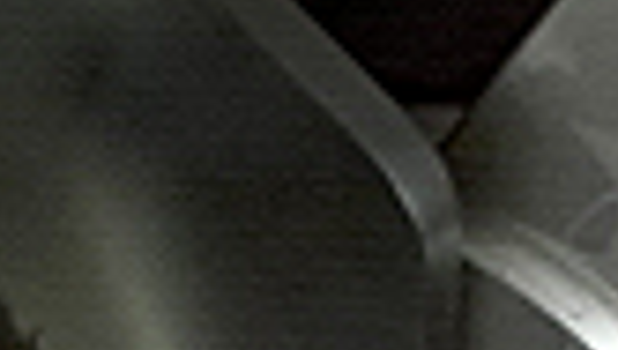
Query: Which object has the greater depth, the point at <562, 346> or the pale curved strip at <390, 160>?
Result: point at <562, 346>
Query: Tell me the distance from the viewpoint to the point at <614, 48>. Use centimetres. Number only.
Result: 10.5
Query: What's the 3D distance the pale curved strip at <390, 160> to the point at <219, 122> in centimetres? Number only.
Result: 2.9
Query: Work out how far the point at <219, 122> is from the camera's viewpoint. Use centimetres. Number only.
Result: 11.3
Query: what is distance of the point at <316, 271> to the camera
Use centimetres. Number only.
Result: 12.2
Query: Does the point at <145, 33> fall at a range of less than 27 centimeters from the camera? Answer yes or no.
Result: Yes.
Query: Could you check if the point at <539, 279> is closer to the camera than 7.4 centimeters? Answer yes or no.
Result: No.
Query: 5 centimeters: is the point at <316, 167> farther than that from the camera? Answer yes or no.
Result: Yes.
